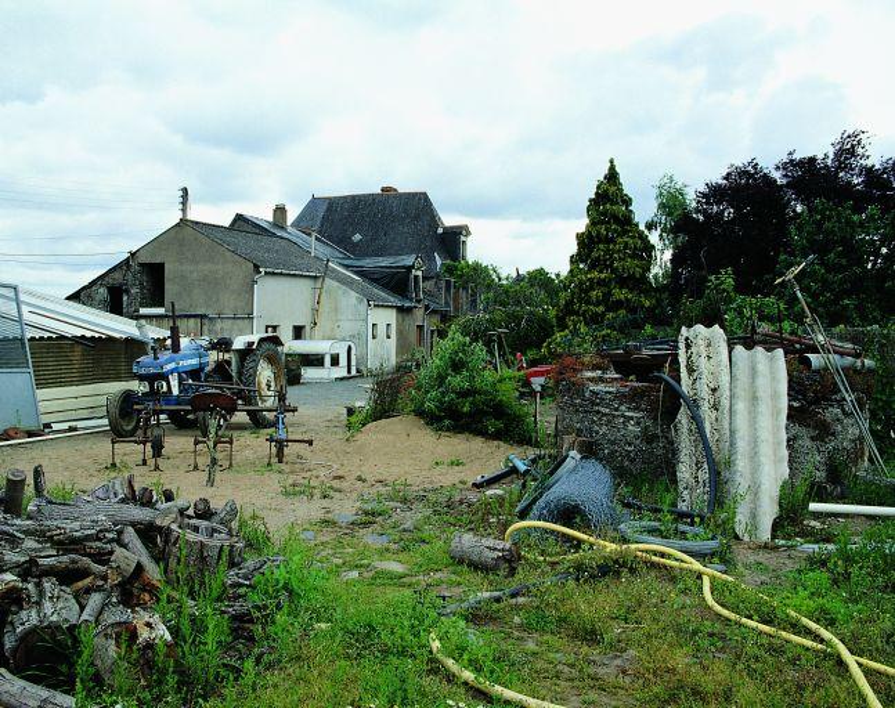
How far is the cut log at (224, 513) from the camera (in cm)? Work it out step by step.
Edge pixels: (232, 499), (220, 526)
Real size ≈ 23.2 cm
Size in the image = √((232 − 220)² + (526 − 499)²) = 30 px
Focal length ≈ 820 px
Depth = focal length × real size ÷ size in the image = 820 × 23.2 ÷ 30 = 634.1 cm
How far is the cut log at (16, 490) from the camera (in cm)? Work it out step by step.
Edge pixels: (17, 469), (11, 515)
Real size ≈ 35.3 cm
Size in the image = √((17 − 11)² + (515 − 469)²) = 46 px
Depth = focal length × real size ÷ size in the image = 820 × 35.3 ÷ 46 = 629.3 cm
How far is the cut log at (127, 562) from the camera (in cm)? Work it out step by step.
Edge pixels: (116, 546), (117, 584)
Real size ≈ 22.4 cm
Size in the image = √((117 − 116)² + (584 − 546)²) = 38 px
Depth = focal length × real size ÷ size in the image = 820 × 22.4 ÷ 38 = 483.4 cm
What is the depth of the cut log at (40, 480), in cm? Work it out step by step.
Edge pixels: (38, 464), (40, 498)
Real size ≈ 28.2 cm
Size in the image = √((40 − 38)² + (498 − 464)²) = 34 px
Depth = focal length × real size ÷ size in the image = 820 × 28.2 ÷ 34 = 680.1 cm
